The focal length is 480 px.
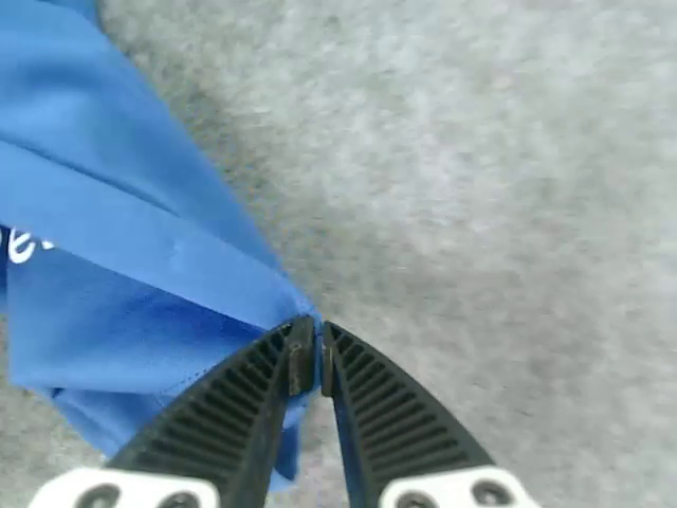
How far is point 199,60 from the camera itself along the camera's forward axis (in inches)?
7.24

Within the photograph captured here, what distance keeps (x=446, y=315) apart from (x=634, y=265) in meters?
0.097

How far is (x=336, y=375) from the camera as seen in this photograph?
0.112m

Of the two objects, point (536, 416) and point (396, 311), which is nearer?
point (396, 311)

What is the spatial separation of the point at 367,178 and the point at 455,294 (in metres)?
0.069

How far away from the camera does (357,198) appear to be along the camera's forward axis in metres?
0.206

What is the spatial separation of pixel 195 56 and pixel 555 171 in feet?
0.529

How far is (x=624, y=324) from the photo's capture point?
24.2cm

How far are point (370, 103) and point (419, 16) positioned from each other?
0.039 meters

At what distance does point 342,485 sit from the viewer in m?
0.236

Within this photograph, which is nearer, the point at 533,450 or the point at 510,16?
the point at 510,16

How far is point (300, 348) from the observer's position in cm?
12.0

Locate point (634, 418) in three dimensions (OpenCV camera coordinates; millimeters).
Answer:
(153, 88, 256)

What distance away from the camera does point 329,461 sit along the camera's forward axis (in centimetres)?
23.2

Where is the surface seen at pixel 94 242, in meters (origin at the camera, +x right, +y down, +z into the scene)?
(-0.067, -0.003, 0.126)

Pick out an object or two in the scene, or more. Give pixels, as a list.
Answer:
- blue shirt (117, 266)

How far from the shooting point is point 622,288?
0.778 feet

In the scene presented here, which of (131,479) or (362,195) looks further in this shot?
(362,195)
